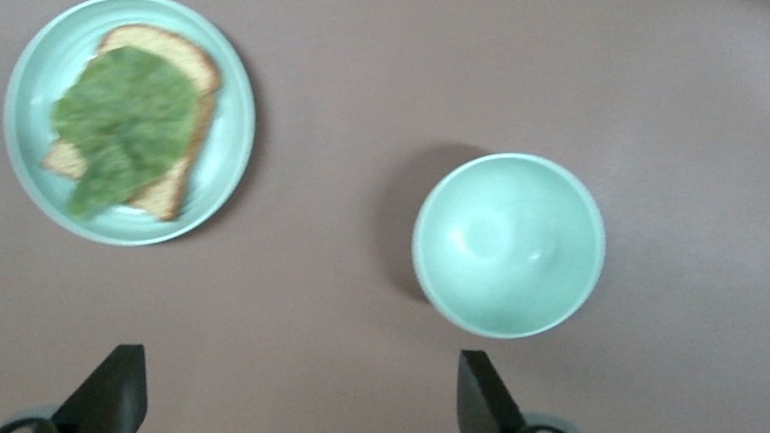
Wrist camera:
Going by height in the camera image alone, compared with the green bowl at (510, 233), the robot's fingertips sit lower.
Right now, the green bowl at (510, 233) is 0.30 meters from the gripper tips.
